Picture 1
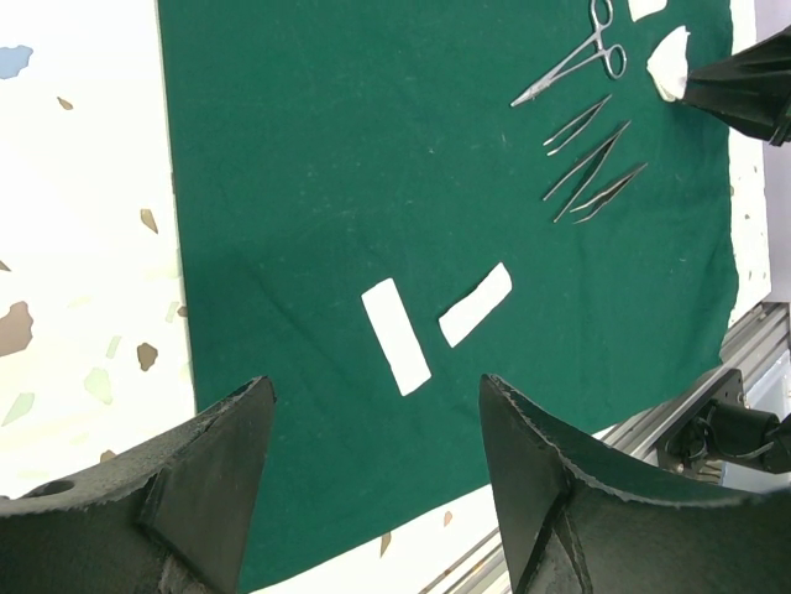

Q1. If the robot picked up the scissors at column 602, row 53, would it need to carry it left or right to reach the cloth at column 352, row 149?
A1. left

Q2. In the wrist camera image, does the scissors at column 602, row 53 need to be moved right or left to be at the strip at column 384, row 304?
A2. left

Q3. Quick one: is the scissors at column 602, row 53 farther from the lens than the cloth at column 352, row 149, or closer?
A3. farther

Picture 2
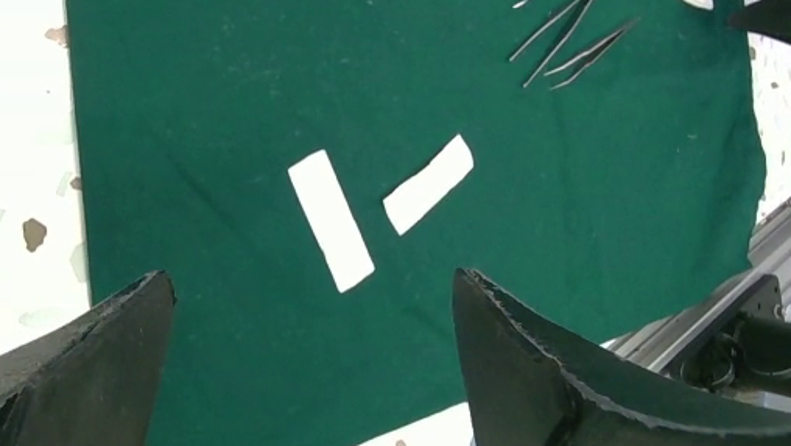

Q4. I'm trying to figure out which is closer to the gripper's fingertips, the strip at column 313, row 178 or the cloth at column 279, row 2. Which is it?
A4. the strip

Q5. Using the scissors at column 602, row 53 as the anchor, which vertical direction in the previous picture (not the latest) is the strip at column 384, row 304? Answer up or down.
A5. down

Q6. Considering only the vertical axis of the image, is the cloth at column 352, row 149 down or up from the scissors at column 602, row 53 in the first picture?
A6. down

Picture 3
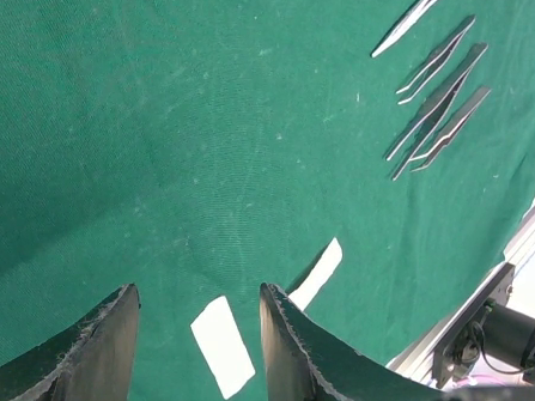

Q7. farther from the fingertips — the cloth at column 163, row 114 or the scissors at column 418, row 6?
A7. the scissors

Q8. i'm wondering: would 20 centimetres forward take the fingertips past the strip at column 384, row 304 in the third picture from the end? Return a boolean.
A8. true

